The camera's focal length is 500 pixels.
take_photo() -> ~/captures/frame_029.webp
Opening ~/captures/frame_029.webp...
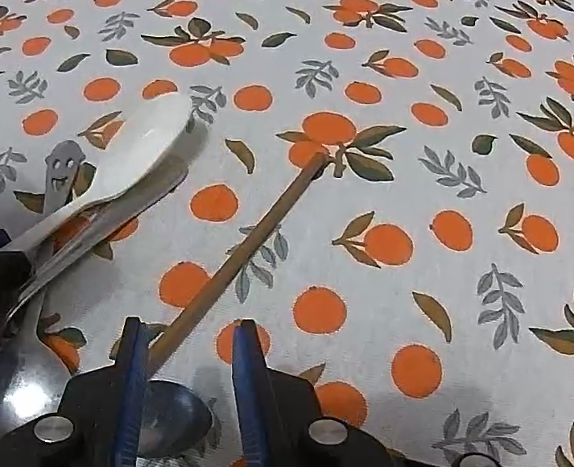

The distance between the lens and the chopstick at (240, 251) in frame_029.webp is 8.1 in.
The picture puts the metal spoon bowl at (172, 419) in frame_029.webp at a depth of 5.9 in.
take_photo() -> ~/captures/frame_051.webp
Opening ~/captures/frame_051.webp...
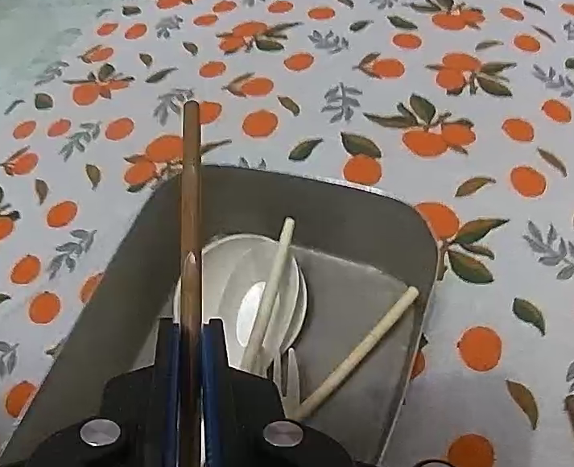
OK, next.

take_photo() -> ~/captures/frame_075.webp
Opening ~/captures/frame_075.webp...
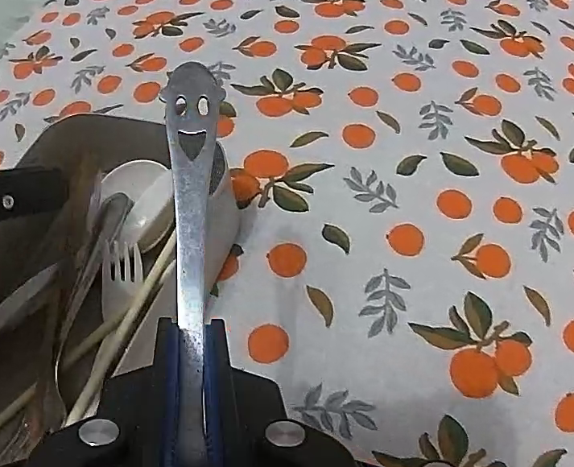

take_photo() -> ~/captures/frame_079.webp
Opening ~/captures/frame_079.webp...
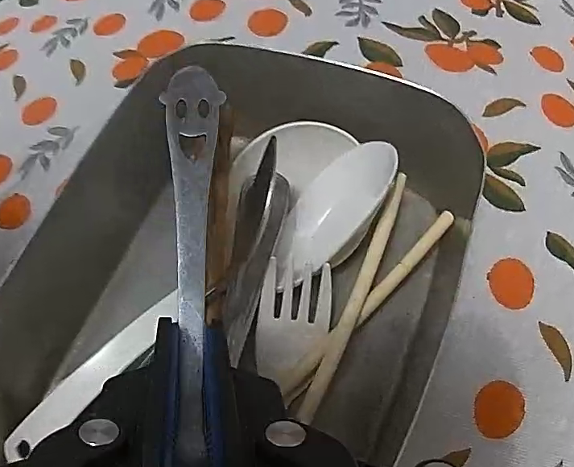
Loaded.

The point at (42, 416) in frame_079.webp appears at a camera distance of 5.7 in.
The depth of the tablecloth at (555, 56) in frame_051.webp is 12.3 in.
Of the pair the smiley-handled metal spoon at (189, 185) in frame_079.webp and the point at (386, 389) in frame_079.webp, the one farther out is the point at (386, 389) in frame_079.webp.
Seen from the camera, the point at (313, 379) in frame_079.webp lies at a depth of 6.1 in.
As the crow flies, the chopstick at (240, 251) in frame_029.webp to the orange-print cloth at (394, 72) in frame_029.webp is 6.2 in.
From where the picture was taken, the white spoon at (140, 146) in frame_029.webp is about 9.1 in away.
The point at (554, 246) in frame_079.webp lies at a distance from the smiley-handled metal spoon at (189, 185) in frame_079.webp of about 6.0 in.
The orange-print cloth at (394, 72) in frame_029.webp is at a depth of 11.2 in.
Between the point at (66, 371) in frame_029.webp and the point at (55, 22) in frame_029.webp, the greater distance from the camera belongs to the point at (55, 22) in frame_029.webp.
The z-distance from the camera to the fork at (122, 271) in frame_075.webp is 10.0 in.
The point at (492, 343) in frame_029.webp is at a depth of 7.5 in.
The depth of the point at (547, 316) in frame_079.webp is 6.9 in.
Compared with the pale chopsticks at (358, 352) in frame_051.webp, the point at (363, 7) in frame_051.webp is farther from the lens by 6.5 in.
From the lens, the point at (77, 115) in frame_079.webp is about 9.3 in away.
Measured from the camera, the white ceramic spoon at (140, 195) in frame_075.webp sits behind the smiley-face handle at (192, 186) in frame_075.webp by 5.0 in.
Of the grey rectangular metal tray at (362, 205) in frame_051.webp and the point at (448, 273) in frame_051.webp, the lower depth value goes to the grey rectangular metal tray at (362, 205) in frame_051.webp.
